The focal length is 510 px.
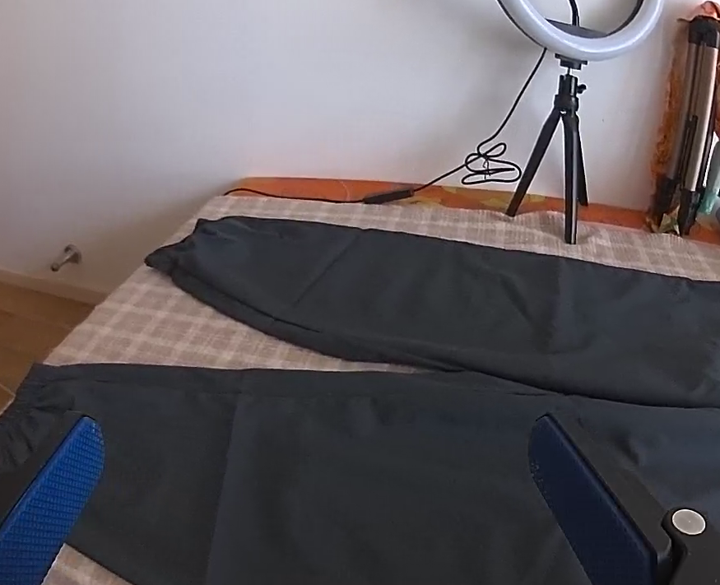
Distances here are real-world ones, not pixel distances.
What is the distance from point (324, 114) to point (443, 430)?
52.9 cm

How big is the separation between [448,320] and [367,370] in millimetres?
96

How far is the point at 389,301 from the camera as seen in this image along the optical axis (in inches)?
19.23

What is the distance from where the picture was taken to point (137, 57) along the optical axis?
723 millimetres

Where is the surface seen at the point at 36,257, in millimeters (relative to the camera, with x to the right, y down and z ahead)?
(-801, -81, 1075)

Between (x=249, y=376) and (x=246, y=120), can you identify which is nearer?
(x=249, y=376)

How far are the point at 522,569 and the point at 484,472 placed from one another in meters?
0.076

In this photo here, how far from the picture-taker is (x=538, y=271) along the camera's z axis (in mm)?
520

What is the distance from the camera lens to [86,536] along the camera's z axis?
26.9 centimetres

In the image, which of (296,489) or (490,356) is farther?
(490,356)

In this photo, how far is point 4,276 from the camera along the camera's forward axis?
3.785ft

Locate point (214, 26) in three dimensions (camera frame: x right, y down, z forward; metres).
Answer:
(-0.216, -0.403, 0.670)

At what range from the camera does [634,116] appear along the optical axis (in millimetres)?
602

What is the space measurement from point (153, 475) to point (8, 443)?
0.461 feet

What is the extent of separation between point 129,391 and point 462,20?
59.2 centimetres

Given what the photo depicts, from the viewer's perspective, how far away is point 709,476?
0.294m

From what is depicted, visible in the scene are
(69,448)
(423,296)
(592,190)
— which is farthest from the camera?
(592,190)

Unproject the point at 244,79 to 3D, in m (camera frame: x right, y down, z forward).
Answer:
(-0.173, -0.325, 0.711)

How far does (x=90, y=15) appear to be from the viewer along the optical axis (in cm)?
68.9

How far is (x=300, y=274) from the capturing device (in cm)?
52.3

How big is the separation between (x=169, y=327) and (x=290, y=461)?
213 millimetres

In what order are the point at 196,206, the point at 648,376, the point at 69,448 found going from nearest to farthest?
the point at 69,448, the point at 648,376, the point at 196,206

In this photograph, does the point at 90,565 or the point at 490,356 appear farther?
the point at 490,356
